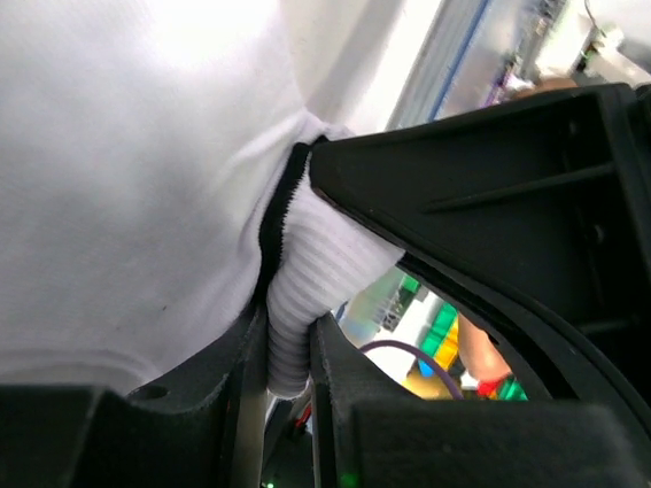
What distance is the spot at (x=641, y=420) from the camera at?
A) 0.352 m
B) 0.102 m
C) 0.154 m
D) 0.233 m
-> B)
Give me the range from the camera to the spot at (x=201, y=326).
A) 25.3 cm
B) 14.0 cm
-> B)
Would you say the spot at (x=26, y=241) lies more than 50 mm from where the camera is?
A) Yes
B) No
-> A)
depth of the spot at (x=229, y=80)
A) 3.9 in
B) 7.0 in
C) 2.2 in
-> A)
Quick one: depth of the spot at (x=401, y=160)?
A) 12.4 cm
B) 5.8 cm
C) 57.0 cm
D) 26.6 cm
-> A)
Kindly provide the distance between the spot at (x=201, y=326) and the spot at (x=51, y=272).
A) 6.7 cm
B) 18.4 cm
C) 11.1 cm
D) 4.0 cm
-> A)
